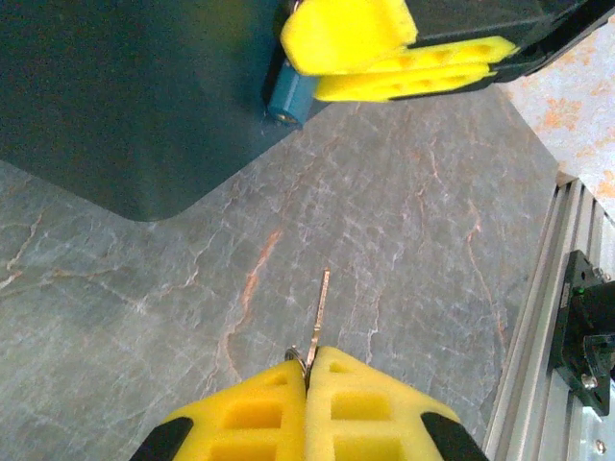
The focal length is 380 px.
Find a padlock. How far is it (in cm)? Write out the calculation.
Location: (286, 96)
Endpoints: (283, 123), (299, 74)
Span in the image = √((299 − 283)² + (123 − 74)²) = 52 px
Real span ≈ 1.6 cm
Depth = focal length × real span / span in the image = 380 × 1.6 / 52 = 11.7 cm
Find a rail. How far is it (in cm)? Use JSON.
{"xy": [548, 318], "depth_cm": 35.9}
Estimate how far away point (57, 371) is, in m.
0.140
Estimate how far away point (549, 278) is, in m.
0.400
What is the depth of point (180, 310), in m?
0.174
